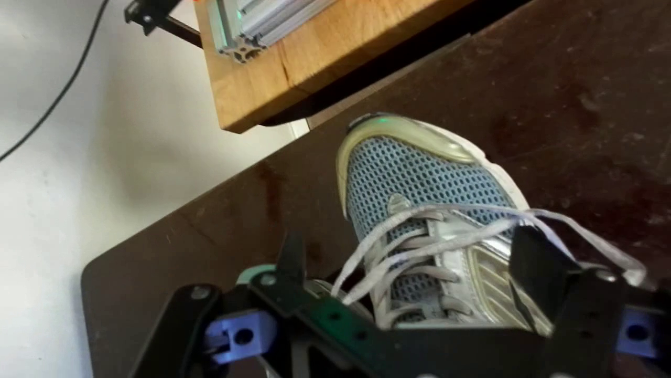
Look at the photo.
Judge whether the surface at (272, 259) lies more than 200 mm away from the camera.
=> yes
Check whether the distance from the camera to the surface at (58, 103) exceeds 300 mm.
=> yes
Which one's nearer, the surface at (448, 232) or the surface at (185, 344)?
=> the surface at (185, 344)
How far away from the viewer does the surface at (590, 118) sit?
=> approx. 233 mm
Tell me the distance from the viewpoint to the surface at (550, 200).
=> approx. 241 mm
